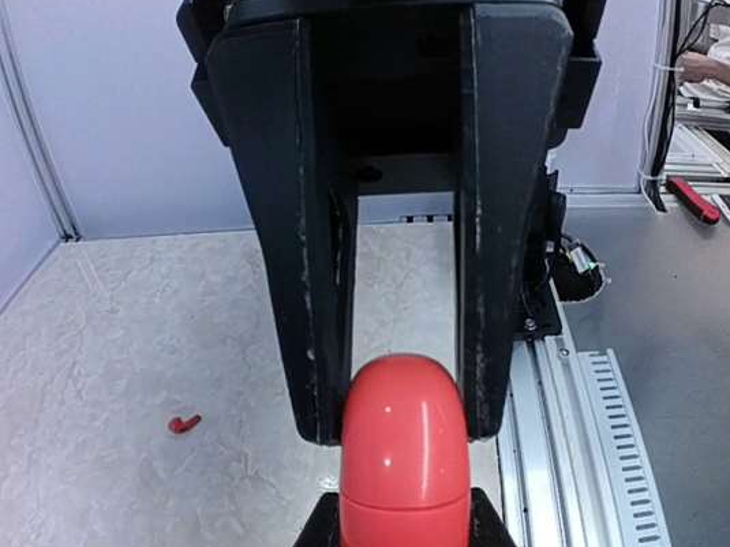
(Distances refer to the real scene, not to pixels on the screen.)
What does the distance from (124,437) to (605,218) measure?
65.5 centimetres

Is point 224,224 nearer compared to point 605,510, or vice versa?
point 605,510

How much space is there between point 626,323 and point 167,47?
70.4 centimetres

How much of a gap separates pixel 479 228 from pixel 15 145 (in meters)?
0.895

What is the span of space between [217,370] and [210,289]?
0.144 meters

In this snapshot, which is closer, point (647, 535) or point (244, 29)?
point (244, 29)

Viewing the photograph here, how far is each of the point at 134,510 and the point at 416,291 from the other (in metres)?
0.377

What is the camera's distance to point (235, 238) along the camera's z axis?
2.253 ft

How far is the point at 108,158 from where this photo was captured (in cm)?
73.3

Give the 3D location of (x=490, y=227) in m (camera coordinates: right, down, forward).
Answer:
(0.020, -0.007, 0.075)

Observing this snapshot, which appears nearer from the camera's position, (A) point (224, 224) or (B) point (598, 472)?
(B) point (598, 472)

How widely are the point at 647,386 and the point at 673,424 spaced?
1.90 inches

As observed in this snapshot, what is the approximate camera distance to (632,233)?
22.93 inches

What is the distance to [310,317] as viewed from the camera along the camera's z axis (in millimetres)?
78

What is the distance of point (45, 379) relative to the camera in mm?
489

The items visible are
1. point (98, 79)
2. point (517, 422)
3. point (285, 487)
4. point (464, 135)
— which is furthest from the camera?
point (98, 79)

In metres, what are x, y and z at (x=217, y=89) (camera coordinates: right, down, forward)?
(-0.027, -0.034, 0.082)

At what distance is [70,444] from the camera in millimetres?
413

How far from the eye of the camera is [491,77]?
7.5 centimetres

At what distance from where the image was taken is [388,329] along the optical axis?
0.505 m

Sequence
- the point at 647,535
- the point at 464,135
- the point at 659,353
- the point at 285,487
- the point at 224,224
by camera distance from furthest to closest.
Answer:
1. the point at 224,224
2. the point at 659,353
3. the point at 285,487
4. the point at 647,535
5. the point at 464,135

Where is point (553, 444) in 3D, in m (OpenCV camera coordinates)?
(0.157, 0.144, 0.367)

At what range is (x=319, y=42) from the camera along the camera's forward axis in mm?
88
